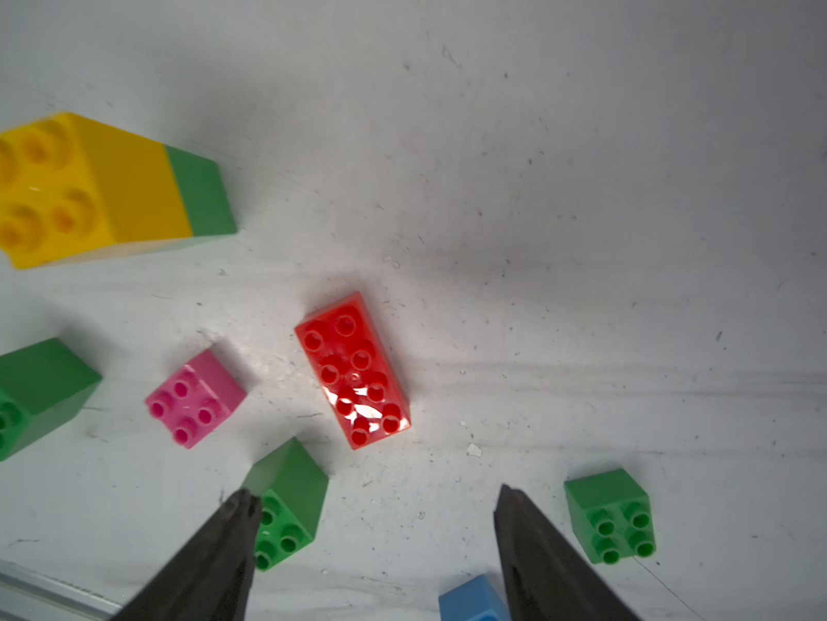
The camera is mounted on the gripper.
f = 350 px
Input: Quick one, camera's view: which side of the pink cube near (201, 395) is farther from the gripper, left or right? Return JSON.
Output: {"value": "left"}
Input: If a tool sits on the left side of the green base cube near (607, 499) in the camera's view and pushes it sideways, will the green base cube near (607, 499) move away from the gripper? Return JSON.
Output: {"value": "yes"}
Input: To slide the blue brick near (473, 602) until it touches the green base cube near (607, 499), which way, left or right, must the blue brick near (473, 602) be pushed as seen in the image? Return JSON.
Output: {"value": "right"}
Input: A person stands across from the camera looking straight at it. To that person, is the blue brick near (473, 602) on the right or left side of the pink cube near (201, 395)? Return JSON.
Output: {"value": "left"}
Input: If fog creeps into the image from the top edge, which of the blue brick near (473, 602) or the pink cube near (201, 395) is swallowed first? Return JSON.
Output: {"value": "the pink cube"}
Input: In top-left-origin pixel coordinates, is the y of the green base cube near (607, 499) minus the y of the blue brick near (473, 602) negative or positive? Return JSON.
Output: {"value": "negative"}
